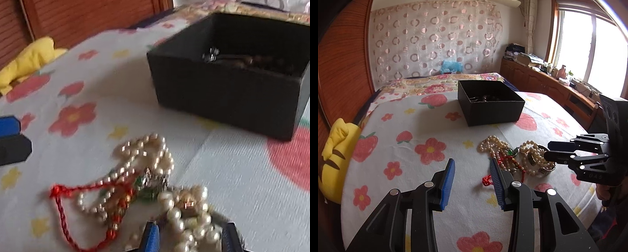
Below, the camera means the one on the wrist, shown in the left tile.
Input: Guess how far the surface at column 281, row 109 is from the lens. Use inches. Round it. Return JSON.
Output: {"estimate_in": 7}
Input: I want to know how far the surface at column 15, row 119 is from the camera. Use inches. Round it. Return JSON.
Output: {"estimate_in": 8}
Input: What's the spatial distance between the surface at column 42, row 24 and the black box at column 235, row 72 in inches? Round it. Return JSON.
Output: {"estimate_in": 35}
Input: Judging from the image, how far is the surface at column 281, row 109 from the surface at column 274, row 12 in inches? Round it. Return JSON.
Output: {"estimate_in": 52}
